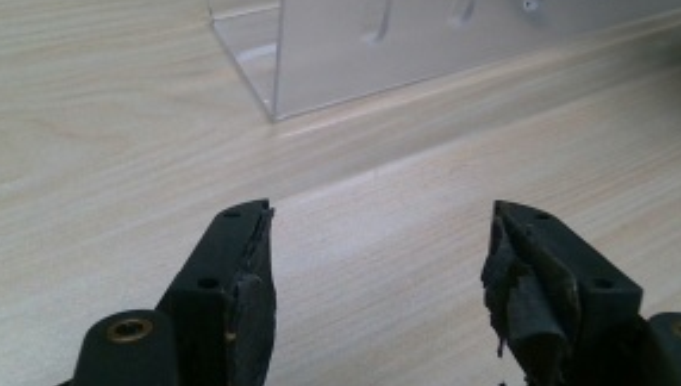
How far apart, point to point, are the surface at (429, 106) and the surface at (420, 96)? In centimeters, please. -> 0.6 centimeters.
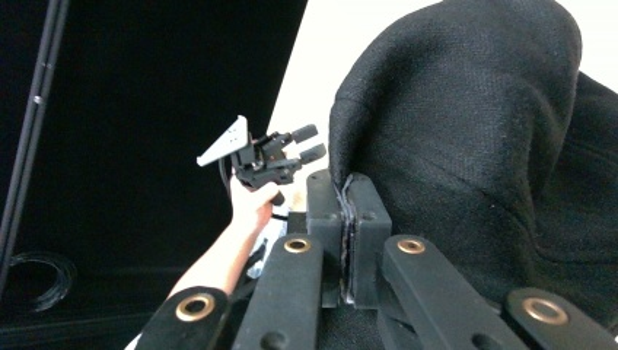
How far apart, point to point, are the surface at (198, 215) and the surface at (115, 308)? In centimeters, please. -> 46.9 centimeters.
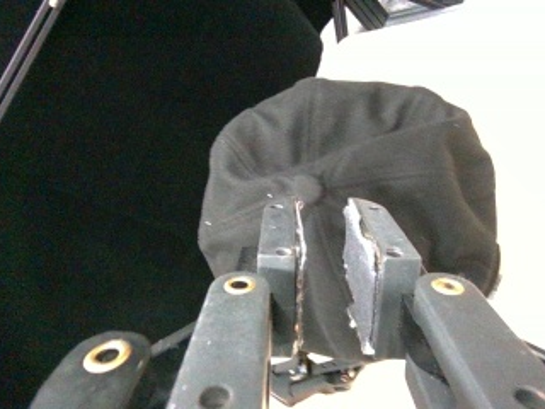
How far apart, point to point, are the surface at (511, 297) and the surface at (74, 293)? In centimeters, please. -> 119.9 centimeters.
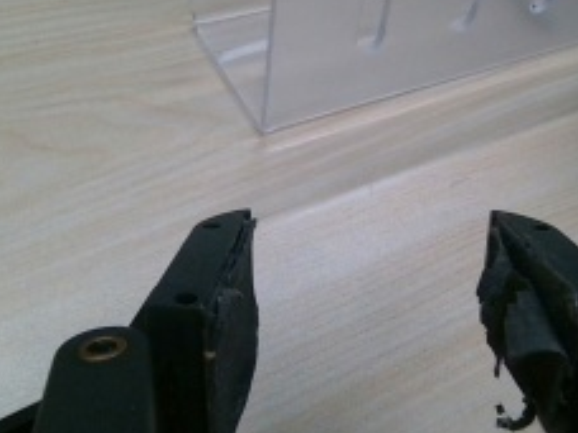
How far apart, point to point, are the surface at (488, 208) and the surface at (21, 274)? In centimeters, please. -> 14.7 centimeters.
